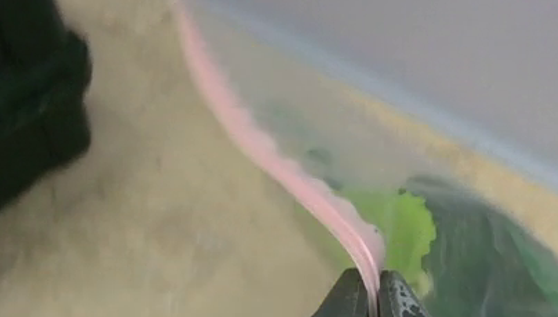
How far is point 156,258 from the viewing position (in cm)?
51.3

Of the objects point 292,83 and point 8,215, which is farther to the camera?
point 292,83

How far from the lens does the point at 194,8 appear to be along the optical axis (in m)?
0.730

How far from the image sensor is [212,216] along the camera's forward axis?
53.7 cm

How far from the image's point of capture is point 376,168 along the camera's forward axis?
1.888ft

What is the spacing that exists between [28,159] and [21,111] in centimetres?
7.1

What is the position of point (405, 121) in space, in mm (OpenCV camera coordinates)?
(133, -39, 615)

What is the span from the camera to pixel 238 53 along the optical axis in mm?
679

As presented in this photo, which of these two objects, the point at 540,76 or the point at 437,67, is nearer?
the point at 540,76

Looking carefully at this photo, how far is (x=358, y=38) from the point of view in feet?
2.024

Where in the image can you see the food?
[479,265]

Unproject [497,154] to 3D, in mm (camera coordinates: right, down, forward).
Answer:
(223, -4, 584)

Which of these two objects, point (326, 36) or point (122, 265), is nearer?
point (122, 265)

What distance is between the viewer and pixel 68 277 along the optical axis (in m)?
0.503

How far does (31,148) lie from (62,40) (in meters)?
0.094

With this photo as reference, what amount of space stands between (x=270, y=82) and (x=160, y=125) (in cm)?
12.3

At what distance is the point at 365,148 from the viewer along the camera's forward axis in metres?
0.594

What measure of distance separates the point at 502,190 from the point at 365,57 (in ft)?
0.652
